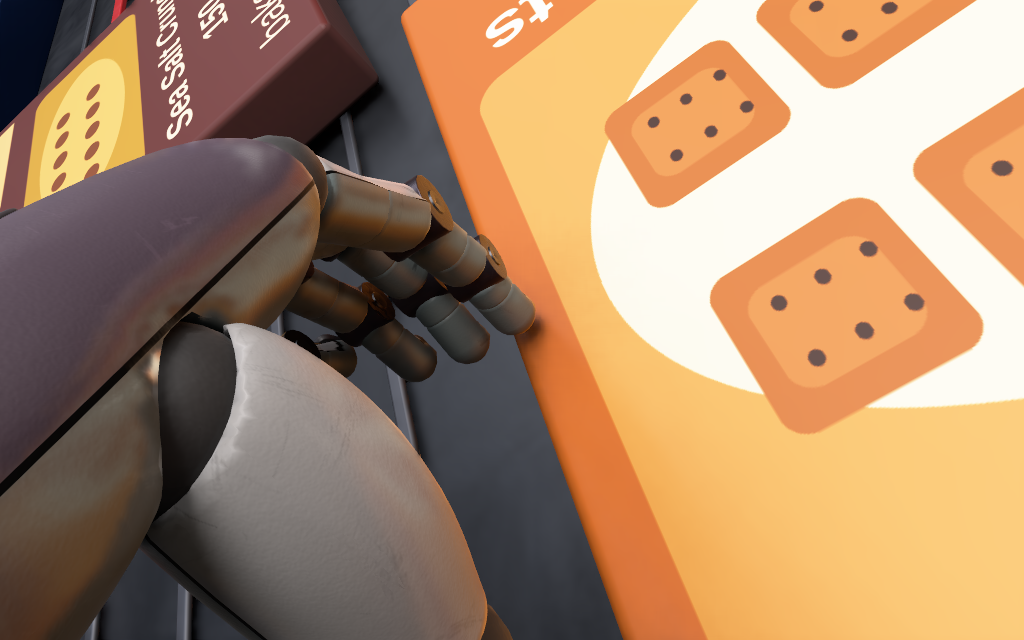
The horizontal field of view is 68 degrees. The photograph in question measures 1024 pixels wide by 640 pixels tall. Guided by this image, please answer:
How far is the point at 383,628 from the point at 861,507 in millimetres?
114

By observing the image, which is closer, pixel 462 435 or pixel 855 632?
pixel 855 632

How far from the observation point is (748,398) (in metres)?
0.184

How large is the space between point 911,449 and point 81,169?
0.538 meters

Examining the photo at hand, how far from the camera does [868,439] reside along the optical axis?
165mm

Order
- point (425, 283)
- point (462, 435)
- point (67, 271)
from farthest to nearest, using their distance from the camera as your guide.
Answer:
1. point (462, 435)
2. point (425, 283)
3. point (67, 271)

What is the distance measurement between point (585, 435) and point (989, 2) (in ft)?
0.508

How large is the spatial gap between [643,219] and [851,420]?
87 mm

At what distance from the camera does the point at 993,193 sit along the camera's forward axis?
174 millimetres

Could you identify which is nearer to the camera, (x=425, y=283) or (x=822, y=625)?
(x=822, y=625)

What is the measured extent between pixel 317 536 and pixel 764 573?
0.381 ft

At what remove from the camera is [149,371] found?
7.5 centimetres

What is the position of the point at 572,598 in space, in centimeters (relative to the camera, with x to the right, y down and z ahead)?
(2.0, 9.1, 24.8)

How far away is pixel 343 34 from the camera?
0.445 meters

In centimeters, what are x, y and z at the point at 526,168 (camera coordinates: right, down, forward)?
(0.5, -5.4, 26.9)

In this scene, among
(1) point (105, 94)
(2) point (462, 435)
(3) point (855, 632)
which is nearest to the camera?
(3) point (855, 632)

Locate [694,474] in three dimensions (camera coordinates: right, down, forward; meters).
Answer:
(0.044, 0.037, 0.183)

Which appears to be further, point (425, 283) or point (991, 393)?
point (425, 283)

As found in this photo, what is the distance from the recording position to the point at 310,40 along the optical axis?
426 mm

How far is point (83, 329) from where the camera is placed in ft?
0.230

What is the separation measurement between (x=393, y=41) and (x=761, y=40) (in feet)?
1.018

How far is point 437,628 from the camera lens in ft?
0.306

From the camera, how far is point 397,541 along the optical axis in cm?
8.8
